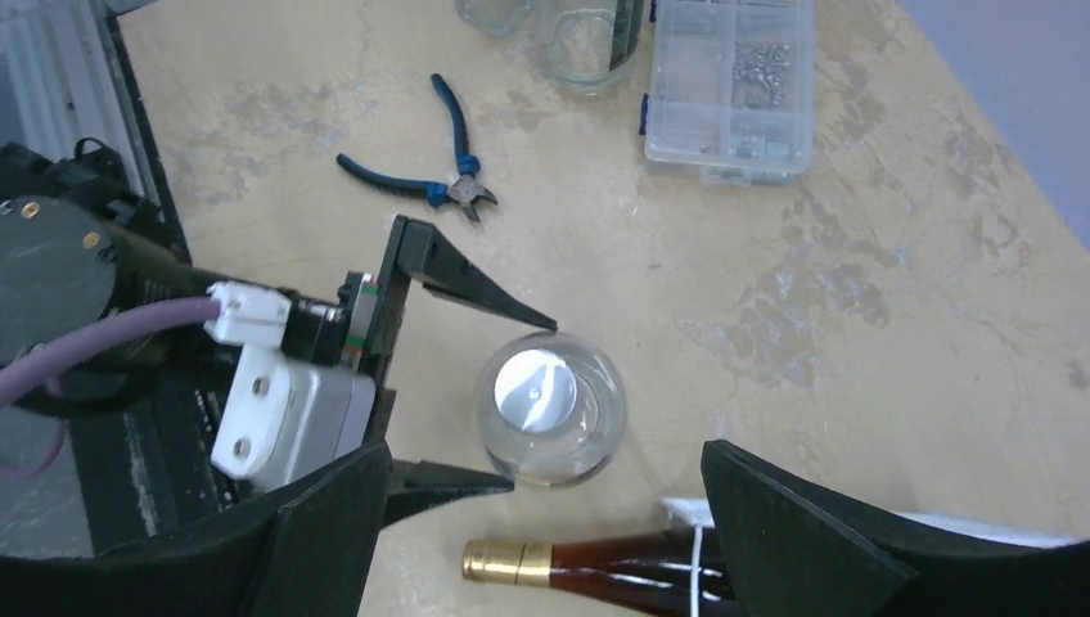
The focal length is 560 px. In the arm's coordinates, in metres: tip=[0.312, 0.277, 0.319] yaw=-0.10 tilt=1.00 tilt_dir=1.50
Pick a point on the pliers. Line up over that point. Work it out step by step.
Pliers: at (463, 192)
Spot straight below the gripper: (559, 460)
Gap right in the image ≈ -0.084 m
Gap up in the image ≈ 0.227 m
Image right, in the arm's axes = (cos(yaw), sin(yaw)) = (cos(-0.10), sin(-0.10)) = (0.995, -0.100)
Image up, in the arm's axes = (-sin(yaw), cos(yaw)) = (0.100, 0.995)
Move = gap right · image right + gap up · image up = -0.084 · (0.995, -0.100) + 0.227 · (0.100, 0.995) = (-0.061, 0.234) m
Goal = tip + move = (0.312, 0.277) + (-0.061, 0.234) = (0.251, 0.511) m
Length of the move = √((-0.061)² + 0.234²) = 0.242 m
Lined up to begin with (within 0.02 m)? 0.242 ≥ 0.02, so no
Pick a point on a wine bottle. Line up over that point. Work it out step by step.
Wine bottle: at (630, 571)
Spot straight below the gripper: (559, 460)
Gap right in the image ≈ 0.044 m
Gap up in the image ≈ -0.071 m
Image right, in the arm's axes = (cos(yaw), sin(yaw)) = (cos(-0.10), sin(-0.10)) = (0.995, -0.100)
Image up, in the arm's axes = (-sin(yaw), cos(yaw)) = (0.100, 0.995)
Move = gap right · image right + gap up · image up = 0.044 · (0.995, -0.100) + (-0.071) · (0.100, 0.995) = (0.037, -0.075) m
Goal = tip + move = (0.312, 0.277) + (0.037, -0.075) = (0.349, 0.202) m
Length of the move = √(0.037² + (-0.075)²) = 0.084 m
Lined up to begin with (within 0.02 m)? 0.084 ≥ 0.02, so no
